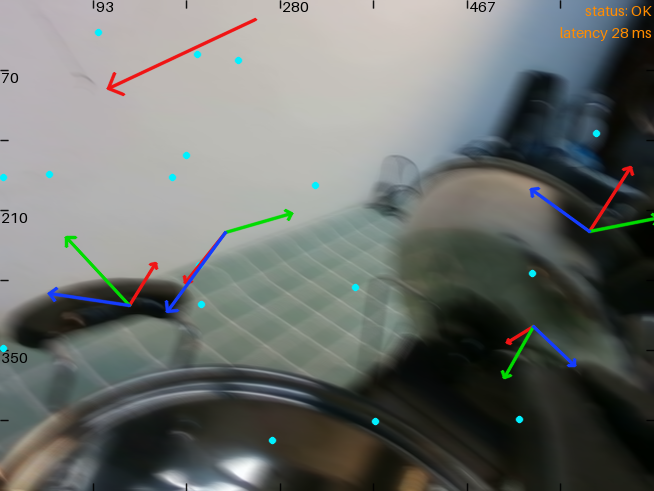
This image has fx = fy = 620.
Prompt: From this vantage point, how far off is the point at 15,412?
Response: Somewhere near 43 centimeters.

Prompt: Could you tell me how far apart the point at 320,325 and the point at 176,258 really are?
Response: Best guess: 18 centimeters.

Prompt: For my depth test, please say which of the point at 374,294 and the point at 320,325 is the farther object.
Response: The point at 374,294 is farther.

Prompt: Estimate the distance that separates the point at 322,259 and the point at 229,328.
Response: Roughly 26 centimeters in a straight line.

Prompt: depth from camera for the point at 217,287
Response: The camera is 68 centimeters from the point at 217,287.

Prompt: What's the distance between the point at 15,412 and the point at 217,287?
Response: About 28 centimeters.

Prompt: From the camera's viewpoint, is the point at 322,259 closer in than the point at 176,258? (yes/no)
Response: no

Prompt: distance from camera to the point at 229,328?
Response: Around 62 centimeters.

